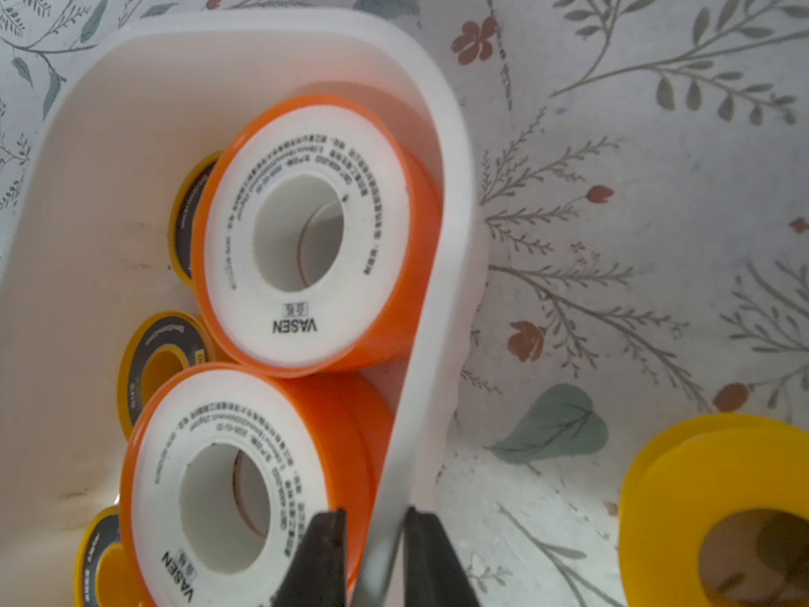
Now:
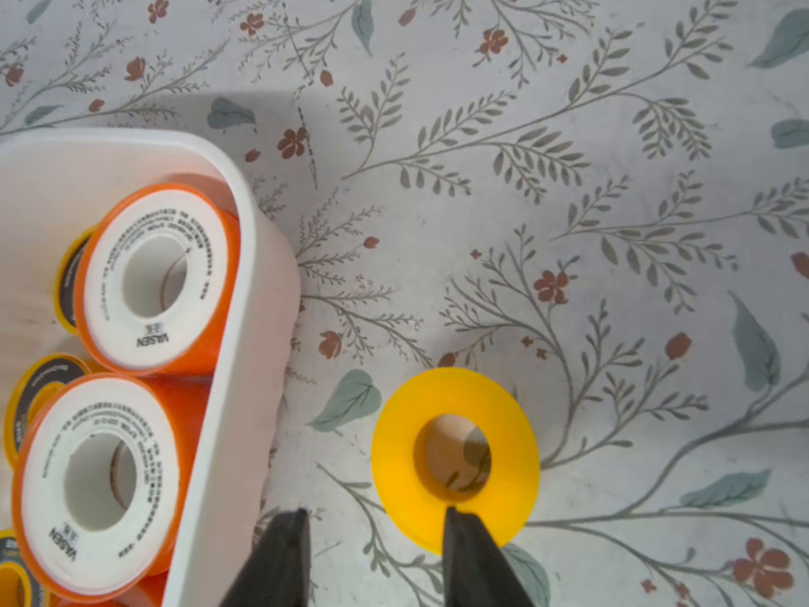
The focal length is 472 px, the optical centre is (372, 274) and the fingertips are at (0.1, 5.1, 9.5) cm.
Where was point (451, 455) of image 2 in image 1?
[736, 548]
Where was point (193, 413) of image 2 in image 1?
[347, 434]
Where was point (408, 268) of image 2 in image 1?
[665, 238]
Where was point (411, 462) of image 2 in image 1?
[697, 570]
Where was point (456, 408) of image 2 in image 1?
[799, 504]
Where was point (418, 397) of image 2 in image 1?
[717, 467]
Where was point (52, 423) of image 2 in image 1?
[166, 416]
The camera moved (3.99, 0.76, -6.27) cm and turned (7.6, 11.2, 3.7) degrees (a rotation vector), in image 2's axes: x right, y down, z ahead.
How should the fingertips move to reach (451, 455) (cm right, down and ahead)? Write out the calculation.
In image 1: (736, 548)
Lens distortion: small
Corrected for the turn = (736, 548) rotated by (-7.6, -11.2, -3.7) degrees = (646, 576)
Disparity in x = 646 - 451 = 195 px
Pixels from centre = 646 - 372 = 274 px
Depth = (focal length * move right - pixels from centre * move ahead) / disparity = (472 * 3.99 - 274 * (-6.27)) / 195 = (1883.28 - (-1717.98)) / 195 = 3601.26 / 195 = 18.5 cm
Right of the camera ~ 3.1 cm
Down from the camera ~ 6.6 cm
From the fingertips = (right, down, depth) - fingertips = (3.1, 6.6, 18.5) - (0.1, 5.1, 9.5) = (3.0, 1.5, 9.0) cm
Between the fingers? no
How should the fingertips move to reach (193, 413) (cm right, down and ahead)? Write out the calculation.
In image 1: (347, 434)
Lens distortion: small
Corrected for the turn = (347, 434) rotated by (-7.6, -11.2, -3.7) degrees = (262, 518)
Disparity in y = 518 - 413 = 105 px
Pixels from centre = 518 - 274 = 244 px
Depth = (focal length * move down - pixels from centre * move ahead) / disparity = (472 * 0.76 - 244 * (-6.27)) / 105 = (358.72 - (-1529.88)) / 105 = 1888.6 / 105 = 18.0 cm
Right of the camera ~ -6.8 cm
Down from the camera ~ 5.0 cm
From the fingertips = (right, down, depth) - fingertips = (-6.8, 5.0, 18.0) - (0.1, 5.1, 9.5) = (-6.9, -0.1, 8.5) cm
Between the fingers? no
